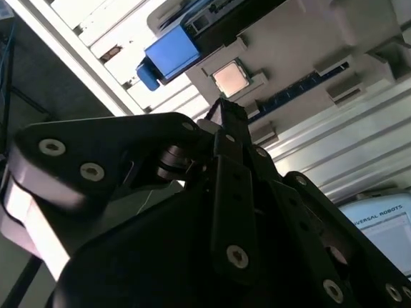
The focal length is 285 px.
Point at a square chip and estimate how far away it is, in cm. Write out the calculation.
Position in the image: (231, 77)
Edge pixels: (218, 87), (243, 71)
Apparent size = √((243 − 218)² + (87 − 71)²) = 30 px
Real size ≈ 3.4 cm
Depth = focal length × real size ÷ apparent size = 285 × 3.4 ÷ 30 = 32.3 cm
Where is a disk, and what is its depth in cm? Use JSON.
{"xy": [226, 8], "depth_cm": 15.7}
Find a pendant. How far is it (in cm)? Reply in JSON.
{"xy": [391, 231], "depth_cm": 42.3}
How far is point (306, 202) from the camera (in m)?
0.11
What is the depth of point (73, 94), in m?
1.26
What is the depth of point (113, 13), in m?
0.31
